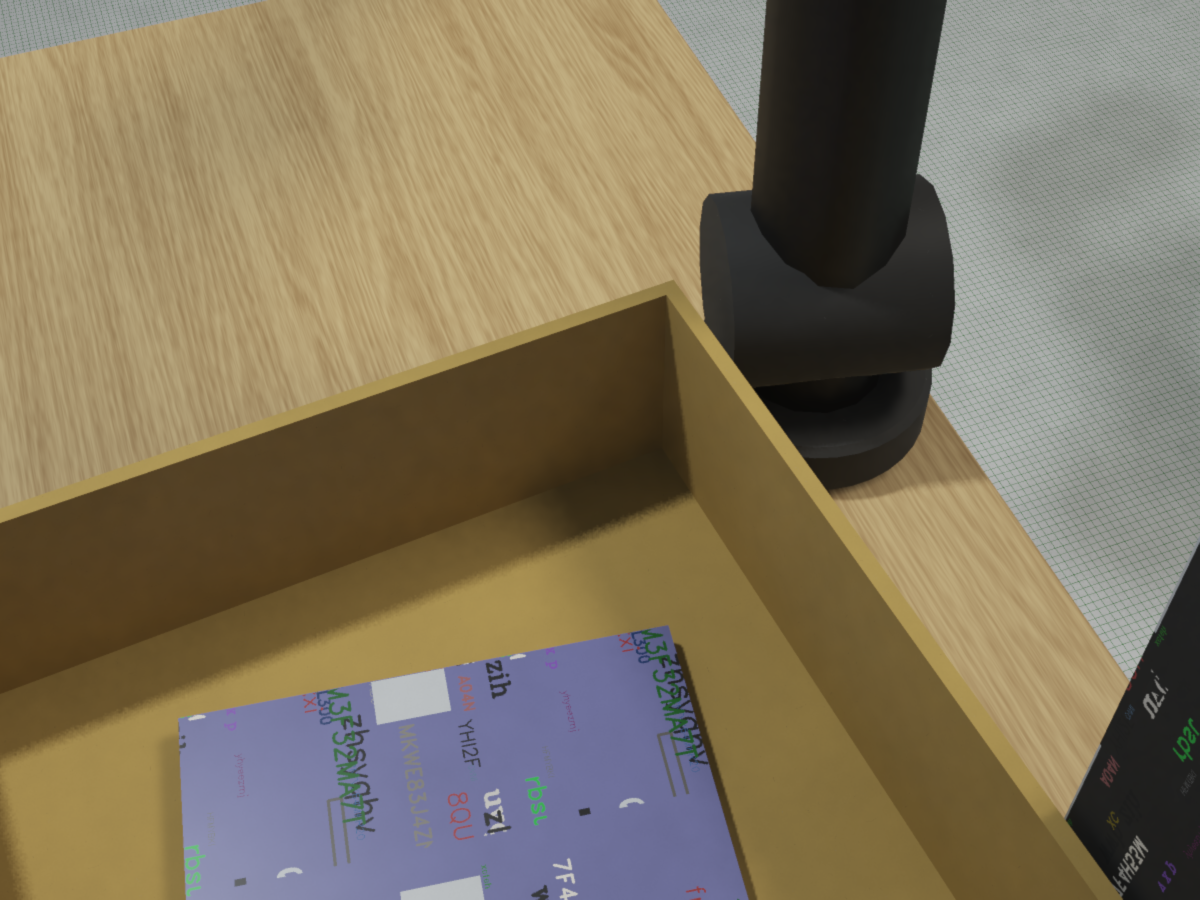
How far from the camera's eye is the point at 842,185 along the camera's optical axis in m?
0.696

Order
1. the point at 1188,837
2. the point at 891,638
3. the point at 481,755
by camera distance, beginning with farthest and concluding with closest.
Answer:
the point at 481,755
the point at 891,638
the point at 1188,837

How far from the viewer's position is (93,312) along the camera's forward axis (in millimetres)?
918

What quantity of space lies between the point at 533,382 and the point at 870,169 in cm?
19.2

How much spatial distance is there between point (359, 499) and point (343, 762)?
5.20 inches

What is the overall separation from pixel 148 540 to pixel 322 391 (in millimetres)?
185

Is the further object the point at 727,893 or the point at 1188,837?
the point at 727,893

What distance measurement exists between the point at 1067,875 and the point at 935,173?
4.803ft

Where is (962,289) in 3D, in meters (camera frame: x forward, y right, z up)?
(1.782, 0.423, 0.187)

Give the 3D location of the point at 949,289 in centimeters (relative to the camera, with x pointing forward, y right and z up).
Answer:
(74.9, 17.1, 7.9)

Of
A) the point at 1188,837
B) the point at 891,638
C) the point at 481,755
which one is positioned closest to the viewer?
the point at 1188,837

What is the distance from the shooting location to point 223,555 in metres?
0.744

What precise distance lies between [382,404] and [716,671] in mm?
208

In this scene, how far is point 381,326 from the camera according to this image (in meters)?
0.907

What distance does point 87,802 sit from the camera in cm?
70.7

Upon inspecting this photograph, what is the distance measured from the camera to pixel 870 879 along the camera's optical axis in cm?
67.8

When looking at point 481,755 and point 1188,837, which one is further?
point 481,755

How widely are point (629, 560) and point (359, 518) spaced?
140 millimetres

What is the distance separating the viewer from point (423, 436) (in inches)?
29.37

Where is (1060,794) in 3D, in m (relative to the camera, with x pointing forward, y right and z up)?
(0.706, 0.213, -0.159)

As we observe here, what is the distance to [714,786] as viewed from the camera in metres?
0.691

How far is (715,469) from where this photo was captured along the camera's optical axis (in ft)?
2.528

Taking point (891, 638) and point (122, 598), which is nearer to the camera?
point (891, 638)
